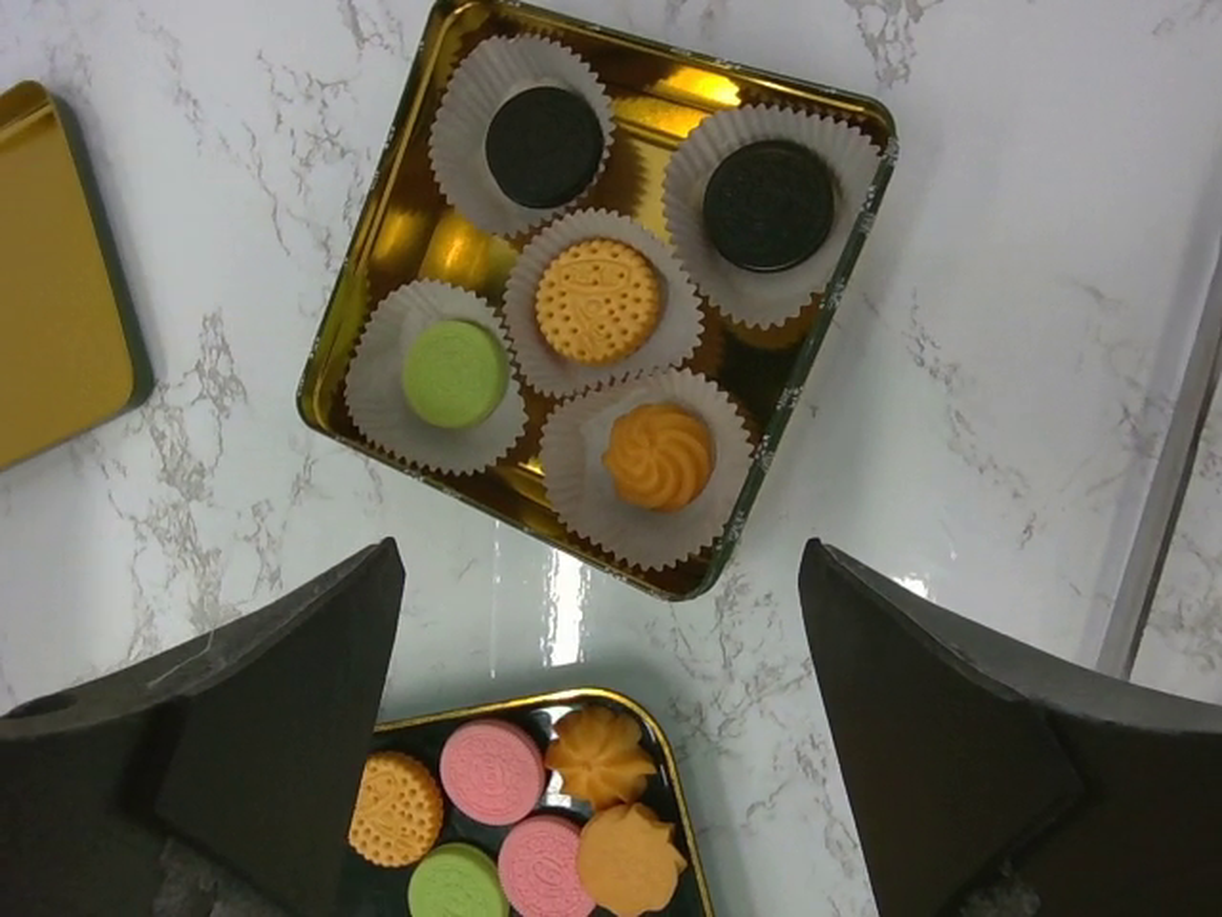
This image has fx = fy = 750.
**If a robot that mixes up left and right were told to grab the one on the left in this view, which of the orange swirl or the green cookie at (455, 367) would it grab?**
the orange swirl

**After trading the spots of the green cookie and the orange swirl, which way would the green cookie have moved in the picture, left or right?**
right

